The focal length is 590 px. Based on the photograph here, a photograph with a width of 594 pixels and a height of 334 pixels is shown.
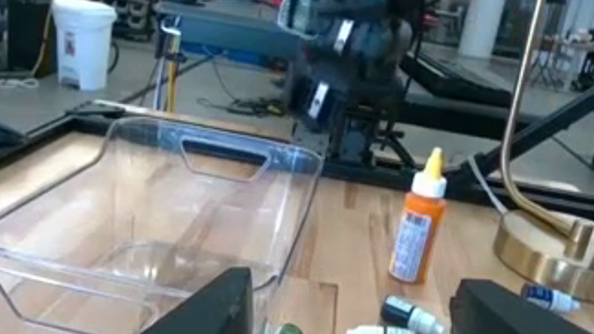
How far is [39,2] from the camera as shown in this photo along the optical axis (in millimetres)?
2198

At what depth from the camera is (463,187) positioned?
65.4cm

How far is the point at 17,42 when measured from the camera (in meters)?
2.246

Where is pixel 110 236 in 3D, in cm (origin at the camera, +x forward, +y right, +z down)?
(40.6, -12.8, 4.8)

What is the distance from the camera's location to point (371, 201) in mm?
578

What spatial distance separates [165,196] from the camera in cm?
45.1

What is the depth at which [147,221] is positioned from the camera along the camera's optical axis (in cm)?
43.2

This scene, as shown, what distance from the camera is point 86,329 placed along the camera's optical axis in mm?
251

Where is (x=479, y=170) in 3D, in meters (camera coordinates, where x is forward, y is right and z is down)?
(0.657, 0.204, 0.005)

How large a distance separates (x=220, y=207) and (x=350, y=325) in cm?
14.0

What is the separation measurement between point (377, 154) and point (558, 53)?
278.3 centimetres

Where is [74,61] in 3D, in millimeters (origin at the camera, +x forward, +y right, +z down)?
(2198, -818, -387)

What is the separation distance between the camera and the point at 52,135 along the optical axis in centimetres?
59.2

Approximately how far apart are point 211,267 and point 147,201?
83 millimetres

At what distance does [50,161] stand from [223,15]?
0.336m

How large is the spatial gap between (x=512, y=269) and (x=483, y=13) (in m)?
2.606

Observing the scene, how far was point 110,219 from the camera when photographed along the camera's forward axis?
419 millimetres

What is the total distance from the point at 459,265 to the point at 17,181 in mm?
377
